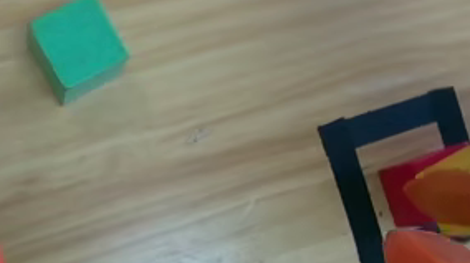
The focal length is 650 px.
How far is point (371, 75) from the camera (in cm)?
42.1
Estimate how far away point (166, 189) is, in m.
0.392
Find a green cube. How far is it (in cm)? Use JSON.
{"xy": [76, 43], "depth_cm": 34.4}
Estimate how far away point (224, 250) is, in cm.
39.7
